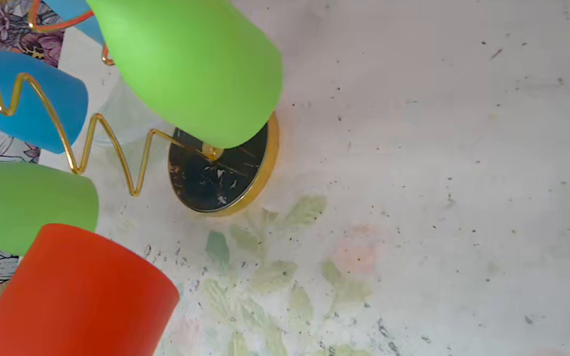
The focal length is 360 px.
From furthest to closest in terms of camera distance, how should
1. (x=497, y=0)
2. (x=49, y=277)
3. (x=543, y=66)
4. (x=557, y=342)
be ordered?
(x=497, y=0), (x=543, y=66), (x=557, y=342), (x=49, y=277)

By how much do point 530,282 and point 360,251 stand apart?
123 mm

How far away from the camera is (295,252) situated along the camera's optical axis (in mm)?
372

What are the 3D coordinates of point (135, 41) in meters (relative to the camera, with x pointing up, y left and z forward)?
(0.064, 0.077, 0.179)

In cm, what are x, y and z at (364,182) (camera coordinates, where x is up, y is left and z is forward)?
(-0.6, -7.2, 35.7)

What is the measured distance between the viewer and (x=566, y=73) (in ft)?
1.01

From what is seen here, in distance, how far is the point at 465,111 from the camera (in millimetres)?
332

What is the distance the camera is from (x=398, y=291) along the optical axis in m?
0.32

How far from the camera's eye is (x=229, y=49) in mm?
205

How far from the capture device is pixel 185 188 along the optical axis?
435 mm

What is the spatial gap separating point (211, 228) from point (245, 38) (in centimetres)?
25.9

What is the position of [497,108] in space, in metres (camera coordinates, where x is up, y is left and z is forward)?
(0.050, -0.167, 0.322)

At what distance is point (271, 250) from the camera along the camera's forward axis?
0.38 meters

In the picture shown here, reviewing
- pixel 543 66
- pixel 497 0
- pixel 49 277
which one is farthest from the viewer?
pixel 497 0

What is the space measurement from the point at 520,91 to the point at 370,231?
6.08 inches

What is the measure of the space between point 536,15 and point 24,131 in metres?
0.46

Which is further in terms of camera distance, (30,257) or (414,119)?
(414,119)

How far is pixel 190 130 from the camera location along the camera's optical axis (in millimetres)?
232

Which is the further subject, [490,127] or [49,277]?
[490,127]

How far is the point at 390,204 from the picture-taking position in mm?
341

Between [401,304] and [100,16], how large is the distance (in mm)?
295

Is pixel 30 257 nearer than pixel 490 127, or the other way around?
pixel 30 257

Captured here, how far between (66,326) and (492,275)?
0.29 metres
